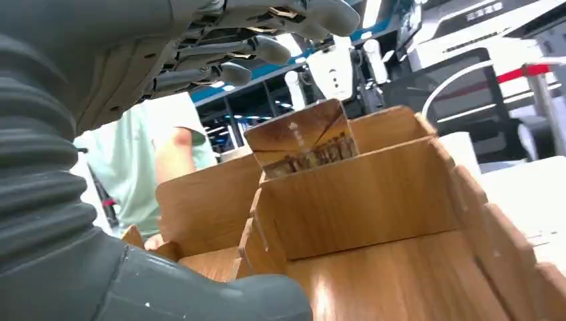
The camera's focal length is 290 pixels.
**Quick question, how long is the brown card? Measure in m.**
around 0.05 m

